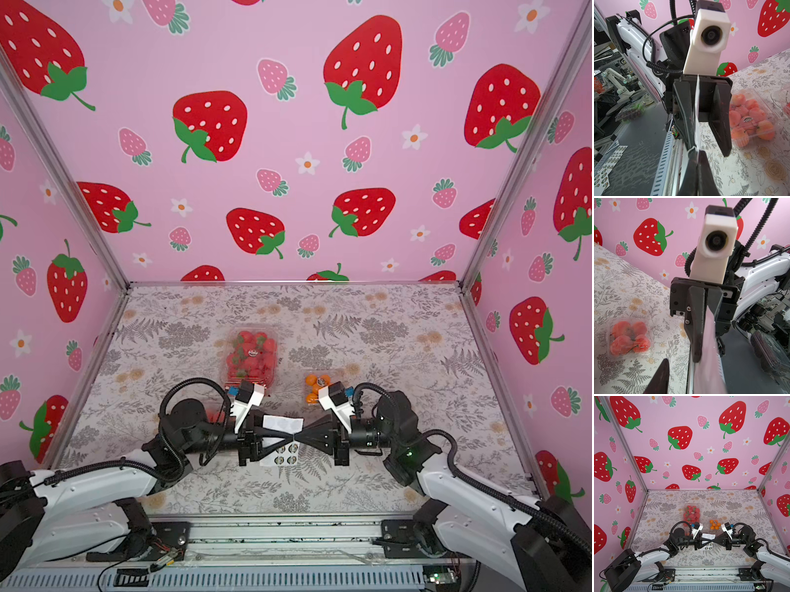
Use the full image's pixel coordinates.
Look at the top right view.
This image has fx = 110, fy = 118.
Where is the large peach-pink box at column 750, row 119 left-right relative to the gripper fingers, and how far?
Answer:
right: 13.8 cm
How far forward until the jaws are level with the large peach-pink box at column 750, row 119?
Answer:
17.0 cm
